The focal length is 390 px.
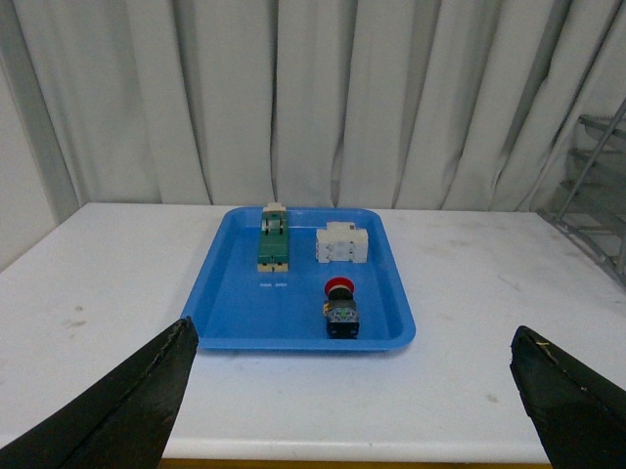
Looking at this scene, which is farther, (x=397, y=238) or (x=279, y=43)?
(x=397, y=238)

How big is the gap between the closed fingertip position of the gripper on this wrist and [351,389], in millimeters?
321

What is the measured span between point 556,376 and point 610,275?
0.631 meters

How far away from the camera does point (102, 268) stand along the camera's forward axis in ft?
1.859

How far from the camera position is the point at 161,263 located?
0.578 metres

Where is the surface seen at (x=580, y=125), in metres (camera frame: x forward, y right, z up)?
(0.647, 0.448, 0.193)

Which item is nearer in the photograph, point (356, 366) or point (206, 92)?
point (356, 366)

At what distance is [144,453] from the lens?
0.078 metres

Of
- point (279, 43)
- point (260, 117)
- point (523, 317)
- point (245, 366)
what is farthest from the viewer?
point (260, 117)

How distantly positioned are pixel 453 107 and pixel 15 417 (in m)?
0.690

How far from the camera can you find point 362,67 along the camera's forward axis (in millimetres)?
589

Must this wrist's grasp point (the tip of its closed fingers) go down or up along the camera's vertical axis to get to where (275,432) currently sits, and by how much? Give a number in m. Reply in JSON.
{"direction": "down", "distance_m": 0.153}

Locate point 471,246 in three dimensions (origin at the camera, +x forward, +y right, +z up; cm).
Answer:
(63.7, 26.0, -1.0)

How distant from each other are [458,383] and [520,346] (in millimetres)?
345

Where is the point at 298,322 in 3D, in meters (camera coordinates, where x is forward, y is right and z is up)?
(0.474, -0.017, -0.100)

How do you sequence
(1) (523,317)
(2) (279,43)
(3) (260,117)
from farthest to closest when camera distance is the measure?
1. (3) (260,117)
2. (2) (279,43)
3. (1) (523,317)

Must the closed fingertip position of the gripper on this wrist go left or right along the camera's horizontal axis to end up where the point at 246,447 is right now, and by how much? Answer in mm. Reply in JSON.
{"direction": "left", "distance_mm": 67}

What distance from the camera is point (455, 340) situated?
45.6 centimetres

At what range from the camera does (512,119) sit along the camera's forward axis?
630mm

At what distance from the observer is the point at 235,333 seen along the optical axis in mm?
457

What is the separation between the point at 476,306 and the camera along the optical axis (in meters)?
0.510

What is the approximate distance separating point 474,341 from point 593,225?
372 mm

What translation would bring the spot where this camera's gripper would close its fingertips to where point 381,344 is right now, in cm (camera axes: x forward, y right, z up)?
(30.5, 6.3, -8.7)

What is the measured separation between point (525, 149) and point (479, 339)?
382mm

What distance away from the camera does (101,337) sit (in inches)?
17.67

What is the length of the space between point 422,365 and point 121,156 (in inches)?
23.61
